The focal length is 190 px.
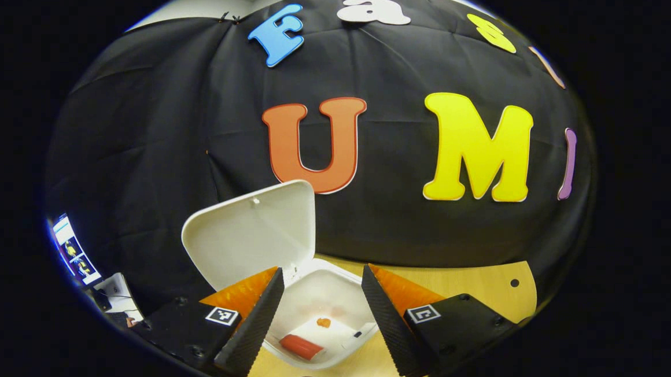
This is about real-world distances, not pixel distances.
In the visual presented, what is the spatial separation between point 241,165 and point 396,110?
496 millimetres

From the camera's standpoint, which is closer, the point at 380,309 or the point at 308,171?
the point at 380,309

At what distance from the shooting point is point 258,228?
0.675 feet

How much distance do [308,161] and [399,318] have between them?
1.494 ft

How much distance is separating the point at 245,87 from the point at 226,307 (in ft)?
2.18

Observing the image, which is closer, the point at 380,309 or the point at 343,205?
the point at 380,309

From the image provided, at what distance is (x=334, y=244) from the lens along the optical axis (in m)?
0.55

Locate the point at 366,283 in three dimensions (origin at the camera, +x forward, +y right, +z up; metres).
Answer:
(0.131, 0.026, -0.088)

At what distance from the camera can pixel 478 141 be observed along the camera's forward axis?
1.075 feet

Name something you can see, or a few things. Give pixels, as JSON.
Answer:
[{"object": "pop can", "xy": [301, 346]}, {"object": "open bin", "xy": [328, 303]}]

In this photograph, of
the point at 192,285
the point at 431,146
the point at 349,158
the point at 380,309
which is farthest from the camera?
the point at 192,285

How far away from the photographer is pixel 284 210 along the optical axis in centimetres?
23.1

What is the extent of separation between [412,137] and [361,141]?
0.12 meters

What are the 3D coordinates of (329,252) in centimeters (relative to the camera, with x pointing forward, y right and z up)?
(61.7, -2.0, -25.9)

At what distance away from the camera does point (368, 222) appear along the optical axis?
484 mm

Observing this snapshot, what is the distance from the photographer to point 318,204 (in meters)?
0.51

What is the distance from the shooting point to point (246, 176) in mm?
554

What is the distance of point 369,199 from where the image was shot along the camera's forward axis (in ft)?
1.52
